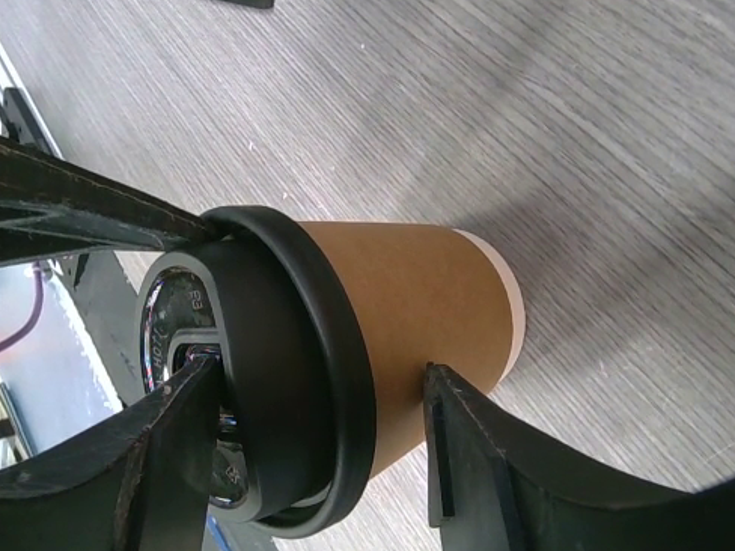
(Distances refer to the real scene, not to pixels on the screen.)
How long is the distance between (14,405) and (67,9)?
533 millimetres

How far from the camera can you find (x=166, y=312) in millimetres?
154

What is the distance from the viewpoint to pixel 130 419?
3.86 inches

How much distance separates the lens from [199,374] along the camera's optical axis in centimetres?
12.7

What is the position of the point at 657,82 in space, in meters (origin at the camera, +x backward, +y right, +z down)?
(-0.160, 0.076, -0.050)

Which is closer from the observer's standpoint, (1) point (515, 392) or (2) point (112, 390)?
(1) point (515, 392)

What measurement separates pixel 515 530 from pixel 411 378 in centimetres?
6.6

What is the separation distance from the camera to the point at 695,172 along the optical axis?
0.16m

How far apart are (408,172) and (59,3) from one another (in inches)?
14.13

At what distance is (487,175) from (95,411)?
1.473 feet

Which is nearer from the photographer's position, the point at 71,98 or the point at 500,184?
the point at 500,184

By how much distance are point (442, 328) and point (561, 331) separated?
53mm

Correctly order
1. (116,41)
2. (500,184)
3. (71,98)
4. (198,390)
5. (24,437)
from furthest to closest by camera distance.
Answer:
(24,437)
(71,98)
(116,41)
(500,184)
(198,390)

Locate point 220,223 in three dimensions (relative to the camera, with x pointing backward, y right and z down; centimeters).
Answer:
(-14.9, -3.7, -1.3)

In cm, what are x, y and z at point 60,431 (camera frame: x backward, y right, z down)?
(-60.3, -32.8, 16.7)

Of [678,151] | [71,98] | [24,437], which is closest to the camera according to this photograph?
[678,151]

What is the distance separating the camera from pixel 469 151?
203mm

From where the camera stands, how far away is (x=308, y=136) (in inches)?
10.21

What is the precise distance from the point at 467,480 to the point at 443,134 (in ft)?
0.45

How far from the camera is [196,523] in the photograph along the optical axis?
0.12 metres

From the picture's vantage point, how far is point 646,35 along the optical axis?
16.0 centimetres

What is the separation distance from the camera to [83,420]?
21.21 inches
